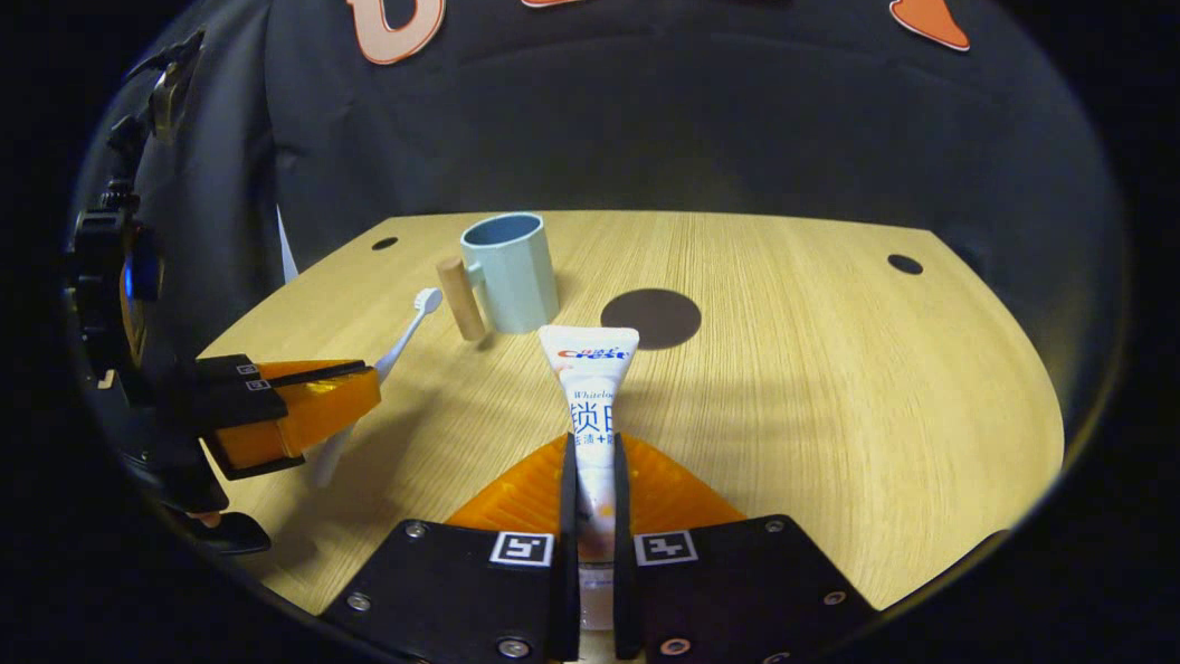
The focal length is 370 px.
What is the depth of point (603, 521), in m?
0.103
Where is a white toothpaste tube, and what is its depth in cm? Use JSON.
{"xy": [588, 350], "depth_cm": 17.2}
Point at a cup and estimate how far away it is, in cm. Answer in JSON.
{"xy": [503, 264], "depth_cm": 30.6}
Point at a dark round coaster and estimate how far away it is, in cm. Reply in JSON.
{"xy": [657, 311], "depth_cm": 36.9}
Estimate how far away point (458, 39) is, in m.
0.427
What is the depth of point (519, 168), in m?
0.597
